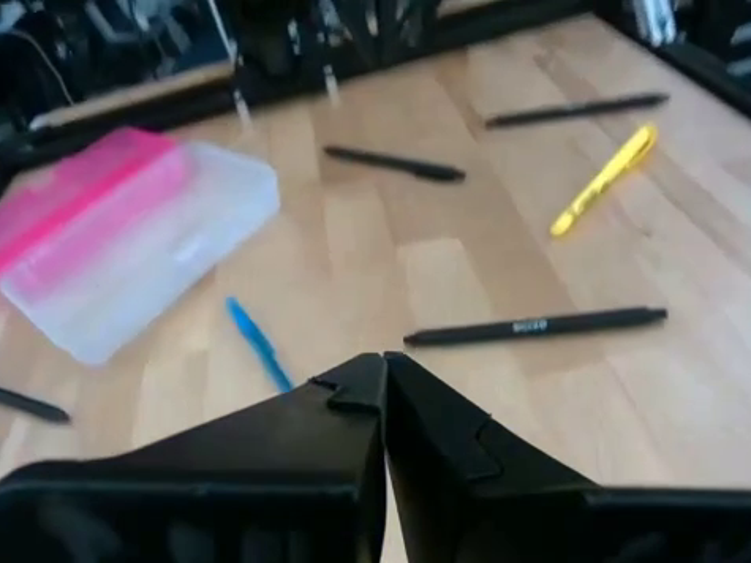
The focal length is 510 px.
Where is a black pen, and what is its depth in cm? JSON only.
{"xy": [625, 317], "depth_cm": 28.6}
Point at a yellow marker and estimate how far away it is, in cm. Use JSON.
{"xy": [636, 147], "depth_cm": 37.6}
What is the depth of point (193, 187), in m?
0.491
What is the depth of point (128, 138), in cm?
56.2
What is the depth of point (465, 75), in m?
0.536
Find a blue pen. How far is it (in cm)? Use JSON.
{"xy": [253, 334], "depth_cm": 34.6}
